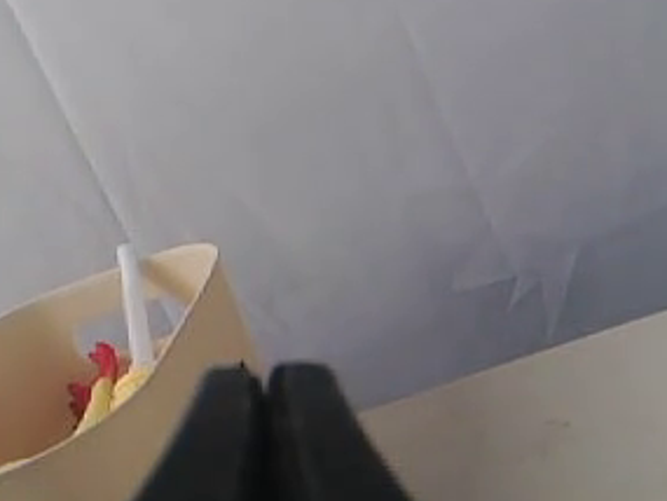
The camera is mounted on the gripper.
Q: Farther one, the spot at (174, 460) or the spot at (504, 120)?
A: spot at (504, 120)
Q: In this picture, how far from the camera is the spot at (286, 268), in centimetres? Round it. Leave out the unit.
A: 84
Q: The spot at (26, 422): less than 120 cm from camera?
A: Yes
Q: What's the range from the camera to the spot at (242, 211), in centimetres? Round it. Leave out the unit.
A: 83
Q: In this picture, how far from the camera is the spot at (422, 296), in centimetres? Round it. Leave out the unit.
A: 84
